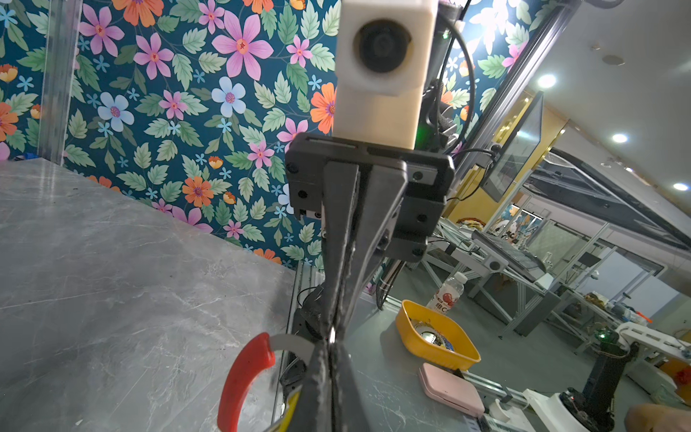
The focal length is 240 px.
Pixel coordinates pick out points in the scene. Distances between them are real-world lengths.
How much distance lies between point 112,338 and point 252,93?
0.55m

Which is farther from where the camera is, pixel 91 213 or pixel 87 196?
pixel 87 196

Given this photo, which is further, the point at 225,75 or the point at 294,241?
the point at 294,241

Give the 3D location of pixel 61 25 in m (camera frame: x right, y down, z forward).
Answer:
(-0.609, -0.409, 0.545)

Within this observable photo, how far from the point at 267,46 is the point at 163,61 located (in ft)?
0.84

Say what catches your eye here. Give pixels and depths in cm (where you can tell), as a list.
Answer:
- red sleeve (243, 377)
- pink case (450, 389): 58.4 cm
- yellow tag (290, 411): 6.8 cm
- thin grey hoop (295, 344)
- yellow tray (437, 337)

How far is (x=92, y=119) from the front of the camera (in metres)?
0.63

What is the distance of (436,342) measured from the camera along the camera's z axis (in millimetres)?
742

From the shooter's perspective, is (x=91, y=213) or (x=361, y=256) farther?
(x=91, y=213)

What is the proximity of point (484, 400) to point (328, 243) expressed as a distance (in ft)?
2.75

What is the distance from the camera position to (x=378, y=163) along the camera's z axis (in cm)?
13.6

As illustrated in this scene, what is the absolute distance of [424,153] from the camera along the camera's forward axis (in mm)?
150

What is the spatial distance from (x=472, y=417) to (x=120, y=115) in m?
1.13

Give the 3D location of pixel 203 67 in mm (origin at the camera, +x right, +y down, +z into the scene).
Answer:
(-318, -352, 601)

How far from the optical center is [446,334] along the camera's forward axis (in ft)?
2.62

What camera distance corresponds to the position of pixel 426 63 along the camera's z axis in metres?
0.10

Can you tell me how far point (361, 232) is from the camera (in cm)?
11.8

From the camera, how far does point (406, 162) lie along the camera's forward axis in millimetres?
151
